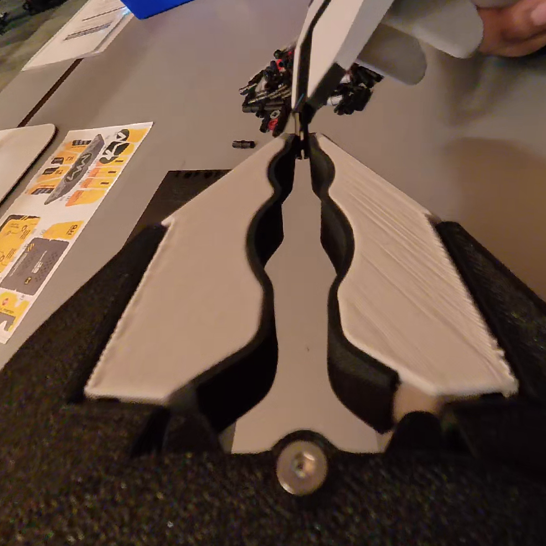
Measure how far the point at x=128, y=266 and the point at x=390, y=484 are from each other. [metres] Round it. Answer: 0.06 m
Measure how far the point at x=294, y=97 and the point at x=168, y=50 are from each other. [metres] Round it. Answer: 0.35 m
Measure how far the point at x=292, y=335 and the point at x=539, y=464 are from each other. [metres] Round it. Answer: 0.15 m
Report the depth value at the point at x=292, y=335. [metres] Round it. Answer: 0.21 m
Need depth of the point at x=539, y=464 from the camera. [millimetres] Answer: 60 mm
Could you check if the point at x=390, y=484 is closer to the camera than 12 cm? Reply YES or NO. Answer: YES
